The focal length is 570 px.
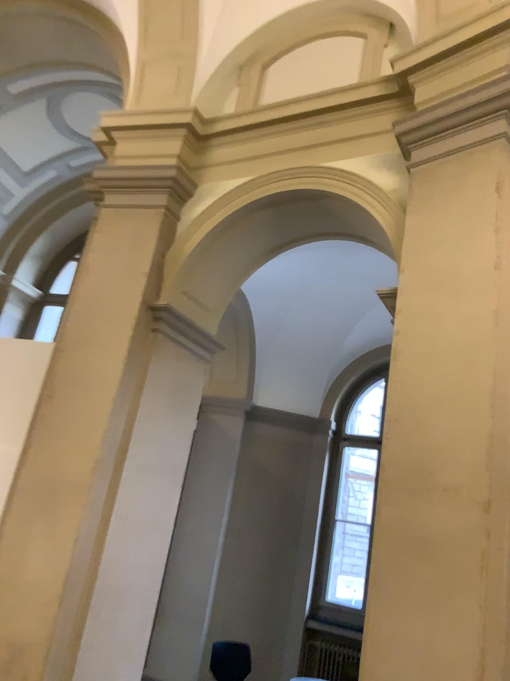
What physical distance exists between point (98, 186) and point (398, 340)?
2.81m

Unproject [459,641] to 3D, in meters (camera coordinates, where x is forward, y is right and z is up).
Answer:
(2.28, 0.81, -1.21)

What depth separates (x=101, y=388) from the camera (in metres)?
3.85

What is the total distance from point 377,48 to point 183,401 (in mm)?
2968

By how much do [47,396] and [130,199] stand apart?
1.60 meters

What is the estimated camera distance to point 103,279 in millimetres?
4180

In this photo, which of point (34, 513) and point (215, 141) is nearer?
point (34, 513)

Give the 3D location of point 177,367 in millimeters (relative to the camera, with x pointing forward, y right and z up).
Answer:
(4422, -607, -221)

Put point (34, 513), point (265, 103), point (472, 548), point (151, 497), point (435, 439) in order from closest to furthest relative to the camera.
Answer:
point (472, 548)
point (435, 439)
point (34, 513)
point (151, 497)
point (265, 103)

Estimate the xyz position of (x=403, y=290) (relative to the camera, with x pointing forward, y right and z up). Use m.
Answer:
(3.09, 0.80, 0.26)

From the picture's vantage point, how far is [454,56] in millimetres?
3387

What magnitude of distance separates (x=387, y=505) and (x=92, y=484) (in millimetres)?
1932

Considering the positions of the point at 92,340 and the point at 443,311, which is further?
the point at 92,340

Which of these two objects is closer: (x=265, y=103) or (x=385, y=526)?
(x=385, y=526)

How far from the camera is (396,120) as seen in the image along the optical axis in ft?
11.6

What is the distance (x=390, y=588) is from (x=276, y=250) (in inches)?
111

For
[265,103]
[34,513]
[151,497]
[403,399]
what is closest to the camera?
[403,399]

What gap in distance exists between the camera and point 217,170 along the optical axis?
173 inches

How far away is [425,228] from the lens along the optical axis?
3.13 metres

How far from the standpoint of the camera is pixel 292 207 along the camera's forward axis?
4.23m

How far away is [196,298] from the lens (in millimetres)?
4531

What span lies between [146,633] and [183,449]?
1.30 metres

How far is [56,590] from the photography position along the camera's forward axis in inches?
135
